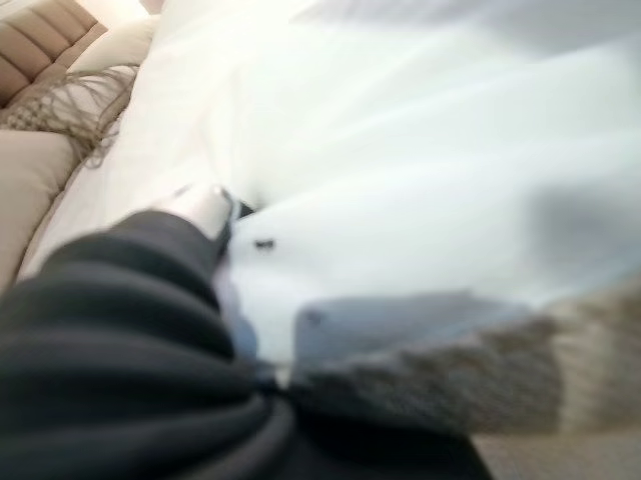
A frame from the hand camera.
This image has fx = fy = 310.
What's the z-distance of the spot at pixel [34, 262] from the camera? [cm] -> From where the picture was taken, the spot at pixel [34, 262] is about 60.3cm away.
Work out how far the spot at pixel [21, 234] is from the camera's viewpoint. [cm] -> The range from the camera to the spot at pixel [21, 234] is 66.1cm.
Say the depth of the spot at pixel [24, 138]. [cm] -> From the lens, the spot at pixel [24, 138] is about 82.8cm away.
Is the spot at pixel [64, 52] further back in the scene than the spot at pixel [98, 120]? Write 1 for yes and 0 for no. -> 1
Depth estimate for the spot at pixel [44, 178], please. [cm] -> The depth of the spot at pixel [44, 178] is 76.1cm.
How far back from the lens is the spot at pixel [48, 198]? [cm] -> The spot at pixel [48, 198] sits 74.3cm from the camera.
